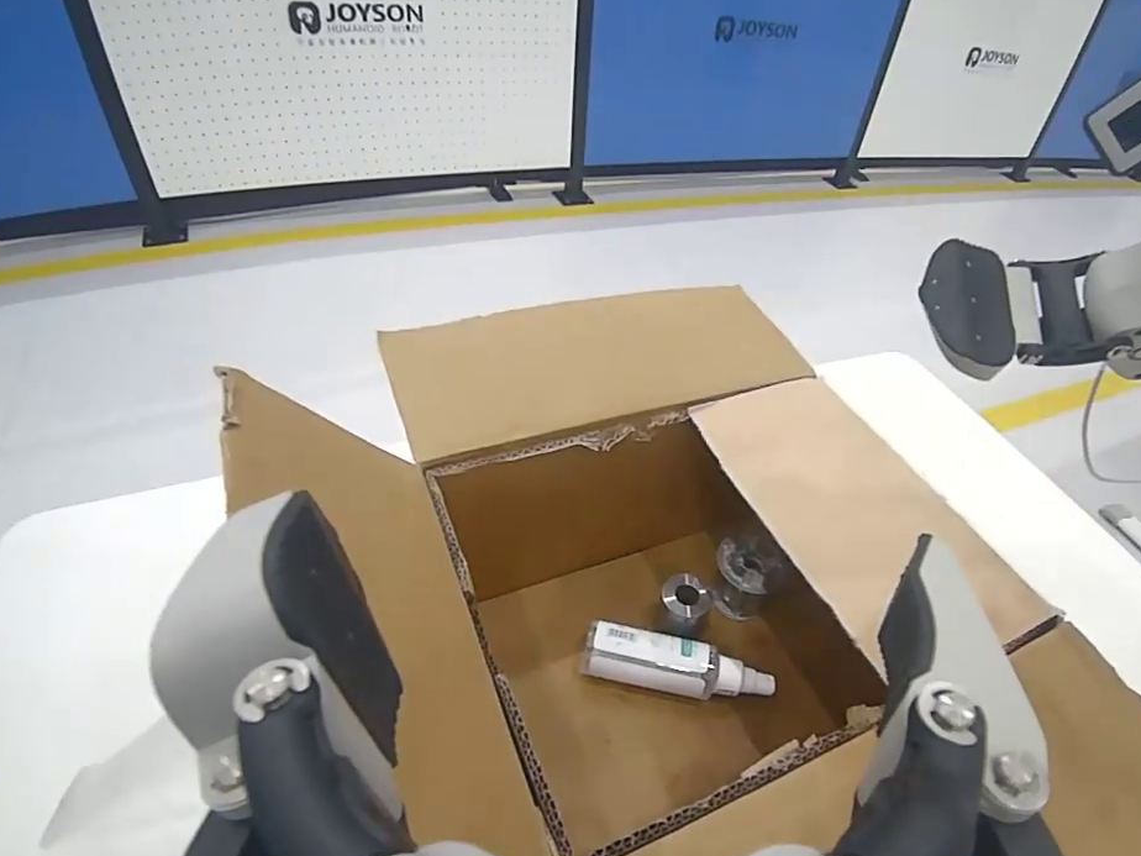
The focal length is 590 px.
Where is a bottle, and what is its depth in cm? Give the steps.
Position in the image: (678, 665)
Endpoints: (584, 645), (774, 686)
Size in the image = √((774 − 584)² + (686 − 645)²) = 194 px
True size ≈ 14.0 cm
Depth = focal length × true size ÷ size in the image = 590 × 14.0 ÷ 194 = 42.6 cm
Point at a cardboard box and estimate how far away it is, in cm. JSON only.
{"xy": [589, 447], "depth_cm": 39.8}
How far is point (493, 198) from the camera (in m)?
2.354
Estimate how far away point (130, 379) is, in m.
1.461
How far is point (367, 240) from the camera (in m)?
2.050
